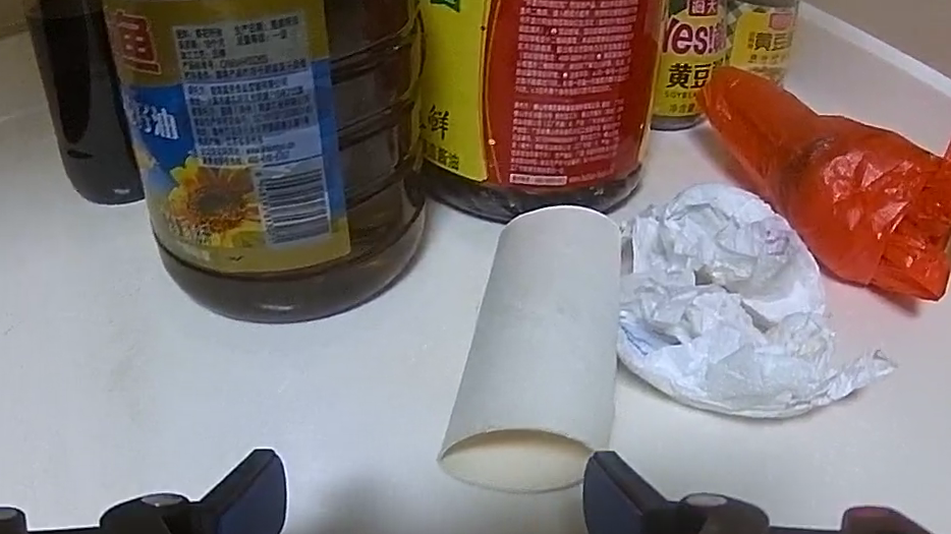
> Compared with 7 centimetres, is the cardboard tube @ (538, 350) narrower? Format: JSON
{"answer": true}
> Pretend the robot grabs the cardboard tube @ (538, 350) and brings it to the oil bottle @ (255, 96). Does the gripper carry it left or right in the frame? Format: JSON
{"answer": "left"}
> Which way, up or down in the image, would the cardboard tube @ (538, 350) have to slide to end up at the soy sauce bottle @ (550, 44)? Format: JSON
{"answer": "up"}
